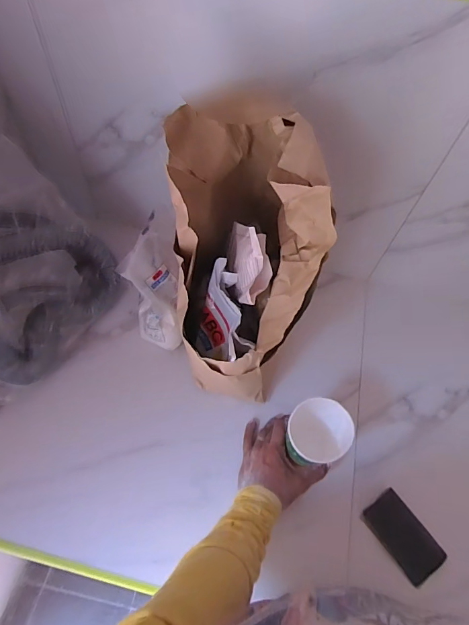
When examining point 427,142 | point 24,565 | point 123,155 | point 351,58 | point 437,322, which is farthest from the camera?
point 24,565

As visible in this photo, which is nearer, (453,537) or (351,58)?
(351,58)

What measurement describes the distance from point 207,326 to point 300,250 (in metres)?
0.18

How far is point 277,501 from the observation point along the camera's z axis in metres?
0.53

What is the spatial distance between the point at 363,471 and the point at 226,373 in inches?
11.64

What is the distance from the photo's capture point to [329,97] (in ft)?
1.76

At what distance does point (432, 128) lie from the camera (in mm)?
542

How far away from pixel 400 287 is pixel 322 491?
1.455 ft

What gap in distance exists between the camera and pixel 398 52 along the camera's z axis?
1.559 ft

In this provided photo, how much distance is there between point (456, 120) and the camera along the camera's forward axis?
0.52 m

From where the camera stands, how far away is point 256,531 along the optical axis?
47.7 centimetres

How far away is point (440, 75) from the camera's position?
1.597ft

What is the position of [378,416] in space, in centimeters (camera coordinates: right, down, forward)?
(25.5, 18.4, 67.4)

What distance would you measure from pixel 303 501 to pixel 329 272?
44.5cm

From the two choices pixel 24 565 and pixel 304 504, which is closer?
pixel 304 504

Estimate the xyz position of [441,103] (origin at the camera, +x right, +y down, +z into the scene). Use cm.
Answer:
(27.8, -28.2, 51.3)

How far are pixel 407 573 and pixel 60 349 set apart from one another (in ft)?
2.12

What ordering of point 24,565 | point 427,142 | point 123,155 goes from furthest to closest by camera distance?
point 24,565 → point 123,155 → point 427,142

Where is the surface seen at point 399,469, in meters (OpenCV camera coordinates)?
(0.272, 0.259, 0.629)

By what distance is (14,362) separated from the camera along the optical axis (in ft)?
1.89

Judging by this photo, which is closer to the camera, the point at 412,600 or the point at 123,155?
the point at 412,600

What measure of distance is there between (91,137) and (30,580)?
1344 millimetres

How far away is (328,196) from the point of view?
419 millimetres
